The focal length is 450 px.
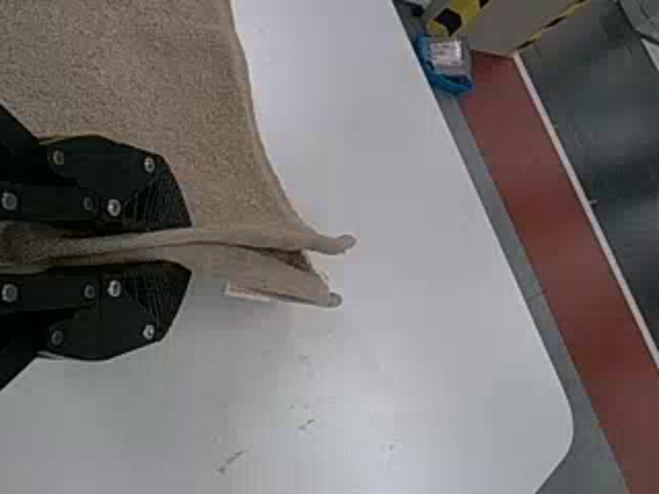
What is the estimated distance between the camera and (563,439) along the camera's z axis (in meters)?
0.396

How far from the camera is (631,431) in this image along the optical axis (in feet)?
6.723

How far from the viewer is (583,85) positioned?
3407 mm

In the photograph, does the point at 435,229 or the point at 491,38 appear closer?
the point at 435,229

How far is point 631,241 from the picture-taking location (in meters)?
2.853

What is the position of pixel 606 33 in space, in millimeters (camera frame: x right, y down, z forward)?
(2787, -2147, 4373)

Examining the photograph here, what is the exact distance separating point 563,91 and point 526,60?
423 mm

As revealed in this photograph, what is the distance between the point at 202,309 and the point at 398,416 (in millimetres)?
151

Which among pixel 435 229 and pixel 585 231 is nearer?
pixel 435 229

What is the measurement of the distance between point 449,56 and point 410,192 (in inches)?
72.58

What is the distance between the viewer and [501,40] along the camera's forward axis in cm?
244.1

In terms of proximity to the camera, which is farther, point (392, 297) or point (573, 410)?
point (573, 410)

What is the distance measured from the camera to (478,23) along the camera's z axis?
2199 millimetres

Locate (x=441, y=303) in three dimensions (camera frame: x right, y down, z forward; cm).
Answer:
(9.3, 4.7, 36.6)

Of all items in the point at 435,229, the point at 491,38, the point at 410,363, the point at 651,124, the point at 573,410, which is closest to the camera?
the point at 410,363

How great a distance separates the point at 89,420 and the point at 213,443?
0.060 m

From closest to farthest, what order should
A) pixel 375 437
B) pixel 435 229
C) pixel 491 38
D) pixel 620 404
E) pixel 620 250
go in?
pixel 375 437 → pixel 435 229 → pixel 620 404 → pixel 491 38 → pixel 620 250

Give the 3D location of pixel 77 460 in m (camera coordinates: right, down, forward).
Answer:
(-0.110, 0.093, 0.197)

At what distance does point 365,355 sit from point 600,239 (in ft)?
9.082

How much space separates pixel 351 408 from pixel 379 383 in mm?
30

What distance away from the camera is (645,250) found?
2.941 meters

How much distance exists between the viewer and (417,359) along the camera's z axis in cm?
33.1

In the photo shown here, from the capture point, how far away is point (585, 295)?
2.251m
